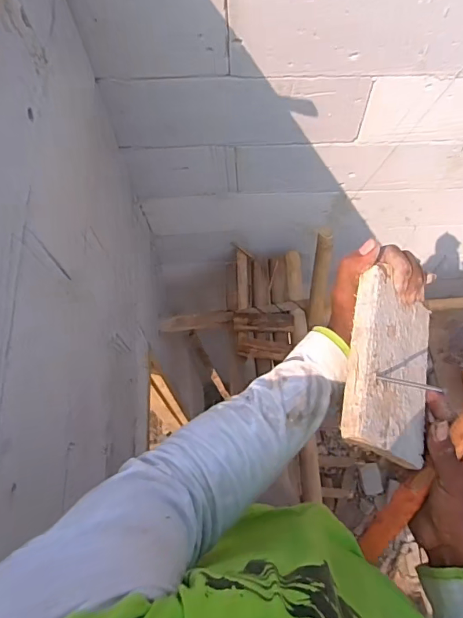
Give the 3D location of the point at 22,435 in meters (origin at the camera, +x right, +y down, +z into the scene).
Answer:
(-0.252, 0.154, 0.579)

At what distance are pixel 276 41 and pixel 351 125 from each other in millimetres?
306

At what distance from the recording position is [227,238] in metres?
1.589

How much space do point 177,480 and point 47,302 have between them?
1.342ft

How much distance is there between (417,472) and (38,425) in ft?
1.564

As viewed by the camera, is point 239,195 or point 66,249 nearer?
point 66,249

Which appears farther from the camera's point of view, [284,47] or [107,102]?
[107,102]

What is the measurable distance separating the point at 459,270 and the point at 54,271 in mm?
1711

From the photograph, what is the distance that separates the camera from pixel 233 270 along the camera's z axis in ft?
5.373

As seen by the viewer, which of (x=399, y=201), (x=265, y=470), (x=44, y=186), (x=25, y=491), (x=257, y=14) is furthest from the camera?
(x=399, y=201)

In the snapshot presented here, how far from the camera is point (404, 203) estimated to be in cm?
146.4

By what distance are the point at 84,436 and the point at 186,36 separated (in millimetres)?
779

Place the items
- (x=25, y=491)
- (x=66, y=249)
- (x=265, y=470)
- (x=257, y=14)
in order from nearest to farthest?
(x=265, y=470) < (x=25, y=491) < (x=66, y=249) < (x=257, y=14)

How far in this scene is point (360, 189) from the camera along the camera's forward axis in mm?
1393

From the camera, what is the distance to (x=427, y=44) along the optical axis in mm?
919

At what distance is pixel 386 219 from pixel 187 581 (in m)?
1.478

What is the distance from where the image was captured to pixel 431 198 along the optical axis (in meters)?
1.465

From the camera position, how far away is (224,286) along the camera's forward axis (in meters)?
1.660

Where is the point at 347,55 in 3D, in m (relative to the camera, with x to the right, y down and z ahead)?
(0.248, -0.536, 0.955)

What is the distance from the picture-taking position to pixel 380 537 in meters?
0.455

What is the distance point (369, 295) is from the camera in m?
0.383

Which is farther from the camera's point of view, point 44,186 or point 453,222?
point 453,222

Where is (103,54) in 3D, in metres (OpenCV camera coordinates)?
(-0.258, -0.519, 0.964)
